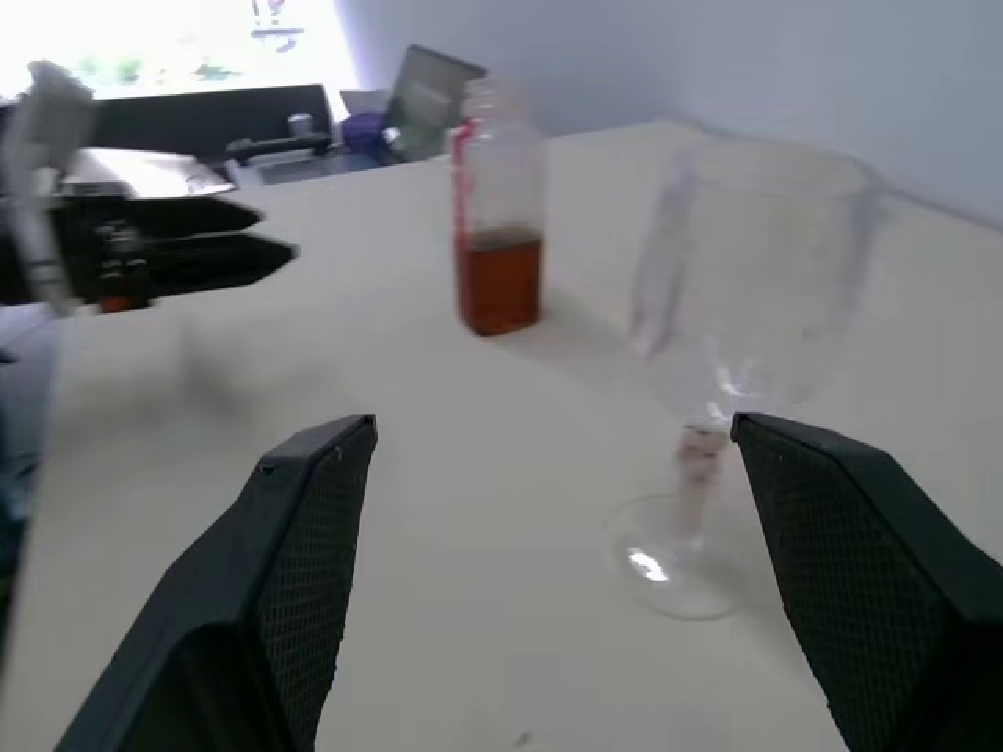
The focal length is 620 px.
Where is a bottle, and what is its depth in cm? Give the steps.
Position in the image: (499, 152)
Endpoints: (499, 82), (499, 332)
Size in the image = 332 − 82 = 250 px
Real size ≈ 15.7 cm
Distance from the camera = focal length × real size ÷ size in the image = 620 × 15.7 ÷ 250 = 38.9 cm
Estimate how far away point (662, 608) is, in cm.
24.9
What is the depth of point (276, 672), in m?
0.062
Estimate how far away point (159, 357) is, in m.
0.405
